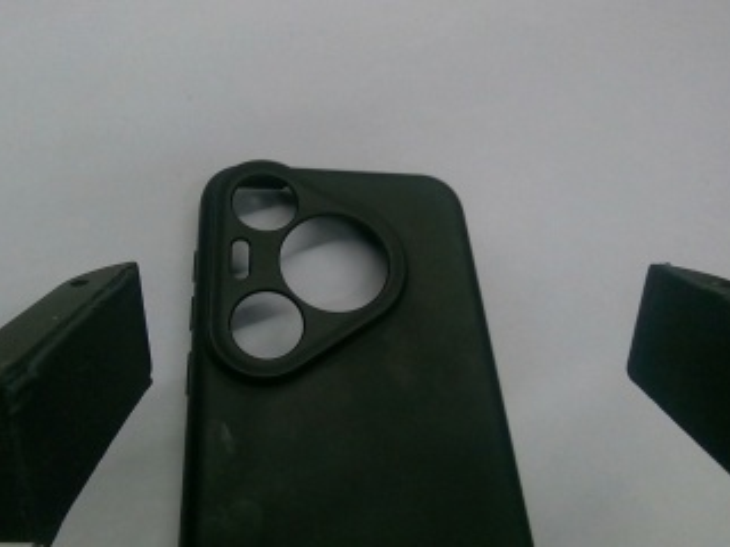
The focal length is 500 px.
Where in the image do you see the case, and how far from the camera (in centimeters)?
(354, 386), 11.8 centimeters

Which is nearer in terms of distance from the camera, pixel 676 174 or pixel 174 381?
pixel 174 381

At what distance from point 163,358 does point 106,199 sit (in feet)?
0.17

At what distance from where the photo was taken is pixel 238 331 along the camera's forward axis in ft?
0.42

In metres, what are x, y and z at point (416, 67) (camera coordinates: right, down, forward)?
(0.020, -0.080, 0.193)

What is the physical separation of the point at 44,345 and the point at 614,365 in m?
0.15

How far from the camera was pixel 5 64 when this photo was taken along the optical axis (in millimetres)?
154

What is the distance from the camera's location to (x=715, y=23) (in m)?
0.25

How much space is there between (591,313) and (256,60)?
0.471 ft

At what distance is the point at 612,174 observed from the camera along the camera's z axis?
187 millimetres

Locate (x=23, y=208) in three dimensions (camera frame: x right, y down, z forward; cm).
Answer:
(-9.7, -1.8, 13.3)

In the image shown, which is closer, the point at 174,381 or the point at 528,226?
the point at 174,381

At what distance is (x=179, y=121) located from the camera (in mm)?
158

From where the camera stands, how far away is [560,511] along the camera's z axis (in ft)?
0.41

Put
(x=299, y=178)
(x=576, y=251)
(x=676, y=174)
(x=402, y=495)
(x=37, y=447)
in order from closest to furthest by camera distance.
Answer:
1. (x=37, y=447)
2. (x=402, y=495)
3. (x=299, y=178)
4. (x=576, y=251)
5. (x=676, y=174)

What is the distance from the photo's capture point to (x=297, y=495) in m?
0.10

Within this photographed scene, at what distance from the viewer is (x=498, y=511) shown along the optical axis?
11.3 cm

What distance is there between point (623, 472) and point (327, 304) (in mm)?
91
